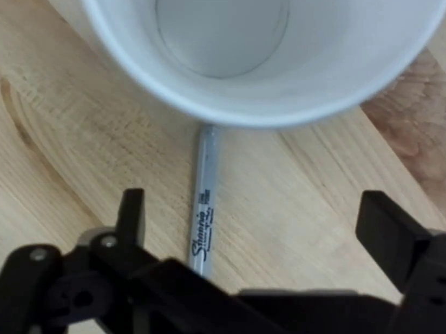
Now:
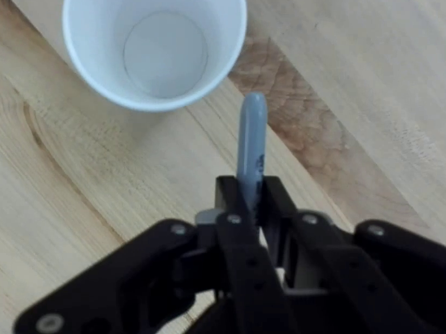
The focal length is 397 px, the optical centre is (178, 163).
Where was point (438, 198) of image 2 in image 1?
out of view
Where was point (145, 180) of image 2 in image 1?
[184, 197]
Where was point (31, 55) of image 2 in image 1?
[10, 6]
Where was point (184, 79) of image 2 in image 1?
[250, 48]
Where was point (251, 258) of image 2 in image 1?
on the gripper
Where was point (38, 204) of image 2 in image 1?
[28, 228]
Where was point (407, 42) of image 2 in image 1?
out of view
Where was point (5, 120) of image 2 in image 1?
out of view
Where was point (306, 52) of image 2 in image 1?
hidden
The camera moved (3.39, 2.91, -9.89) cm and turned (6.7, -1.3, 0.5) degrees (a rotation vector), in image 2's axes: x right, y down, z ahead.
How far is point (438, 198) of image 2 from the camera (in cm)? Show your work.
Same point in image 1: out of view, so can't triangulate
Depth by eye ≈ 30.2 cm
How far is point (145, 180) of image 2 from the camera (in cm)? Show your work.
Same point in image 1: (184, 197)
Lens distortion: small
Without the rotation = (184, 197) rotated by (-6.7, 1.3, -0.5) degrees = (194, 244)
Parallax in y = 244 - 180 = 64 px
Pixels from centre = 244 - 163 = 81 px
Depth = (focal length · move down - pixels from centre · move ahead) / parallax = (397 · 2.91 - 81 · (-9.89)) / 64 = (1155.27 - (-801.09)) / 64 = 1956.36 / 64 = 30.6 cm
